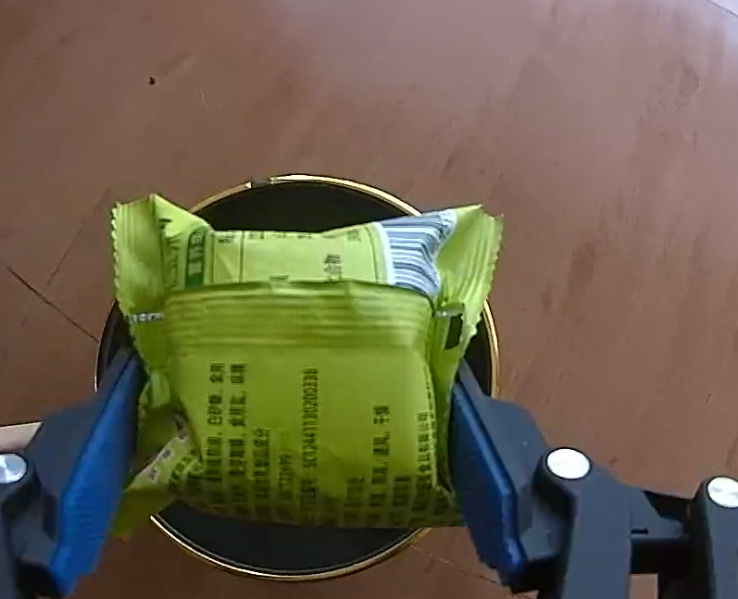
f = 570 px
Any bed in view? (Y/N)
N
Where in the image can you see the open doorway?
Not found
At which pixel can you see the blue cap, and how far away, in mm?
No blue cap visible
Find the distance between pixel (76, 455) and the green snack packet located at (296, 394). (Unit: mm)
Approx. 38 mm
